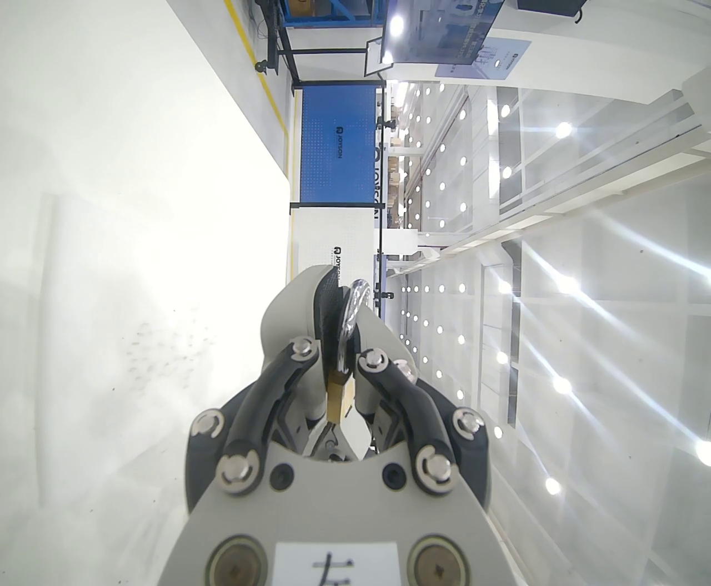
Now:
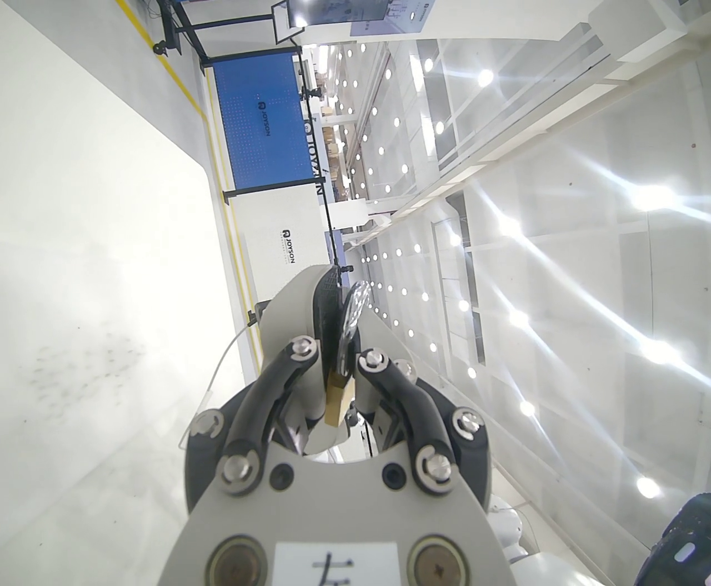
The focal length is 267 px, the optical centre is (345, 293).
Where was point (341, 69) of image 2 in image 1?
[417, 104]
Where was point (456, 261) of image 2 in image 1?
[502, 310]
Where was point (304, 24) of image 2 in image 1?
[393, 61]
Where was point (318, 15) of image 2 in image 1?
[406, 54]
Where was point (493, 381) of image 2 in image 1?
[520, 447]
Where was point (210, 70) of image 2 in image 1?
[299, 92]
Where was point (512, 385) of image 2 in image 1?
[541, 456]
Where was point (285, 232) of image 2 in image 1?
[337, 249]
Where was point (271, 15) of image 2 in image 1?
[365, 50]
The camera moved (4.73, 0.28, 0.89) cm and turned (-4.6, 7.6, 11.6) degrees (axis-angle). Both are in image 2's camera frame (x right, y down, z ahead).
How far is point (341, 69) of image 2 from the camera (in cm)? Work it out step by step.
Same point in image 1: (417, 104)
Lens distortion: too large to triangulate
Depth by eye ~ 822.8 cm
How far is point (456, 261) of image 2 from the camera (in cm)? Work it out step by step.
Same point in image 1: (502, 310)
Lens distortion: small
Corrected for the turn = (502, 310) rotated by (4.6, -7.6, -11.6) degrees = (456, 262)
Parallax in y = 262 - 261 = 1 px, too small to triangulate
Depth by eye ~ 737.4 cm
